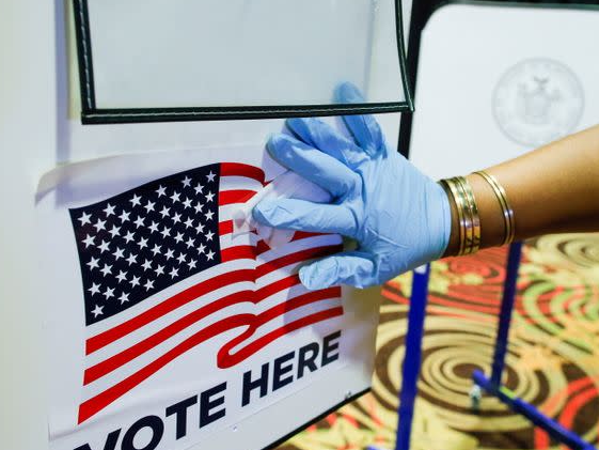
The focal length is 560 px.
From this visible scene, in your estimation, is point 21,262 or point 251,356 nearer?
point 21,262

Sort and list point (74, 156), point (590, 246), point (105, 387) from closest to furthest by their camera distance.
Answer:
point (74, 156), point (105, 387), point (590, 246)

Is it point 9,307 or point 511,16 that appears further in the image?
point 511,16

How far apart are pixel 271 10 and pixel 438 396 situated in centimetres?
146

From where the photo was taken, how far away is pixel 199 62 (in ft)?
1.36

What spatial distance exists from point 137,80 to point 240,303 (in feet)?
0.76

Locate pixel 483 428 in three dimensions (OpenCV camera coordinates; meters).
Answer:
(0.51, 0.56, 1.53)

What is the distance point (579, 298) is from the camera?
2327mm

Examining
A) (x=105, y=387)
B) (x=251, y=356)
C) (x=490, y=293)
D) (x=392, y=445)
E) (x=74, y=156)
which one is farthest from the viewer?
(x=490, y=293)

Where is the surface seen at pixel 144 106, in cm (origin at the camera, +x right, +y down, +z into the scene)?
(-11, -8, 39)

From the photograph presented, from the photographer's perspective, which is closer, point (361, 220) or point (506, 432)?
point (361, 220)

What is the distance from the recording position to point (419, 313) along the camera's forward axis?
1.16 metres

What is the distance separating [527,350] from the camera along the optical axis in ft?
6.37

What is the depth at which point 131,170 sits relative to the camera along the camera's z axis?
0.41 metres

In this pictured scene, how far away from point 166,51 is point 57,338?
22cm

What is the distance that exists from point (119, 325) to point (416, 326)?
2.76ft

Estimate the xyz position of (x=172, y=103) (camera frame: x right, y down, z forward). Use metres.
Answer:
(-0.09, -0.09, 0.40)

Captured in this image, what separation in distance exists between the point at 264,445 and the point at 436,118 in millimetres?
1457

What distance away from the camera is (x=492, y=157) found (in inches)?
71.4

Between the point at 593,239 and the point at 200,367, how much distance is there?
3065 millimetres

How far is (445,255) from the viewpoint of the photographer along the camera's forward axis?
0.71 metres

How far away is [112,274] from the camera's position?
16.9 inches

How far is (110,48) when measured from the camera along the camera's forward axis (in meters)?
0.37
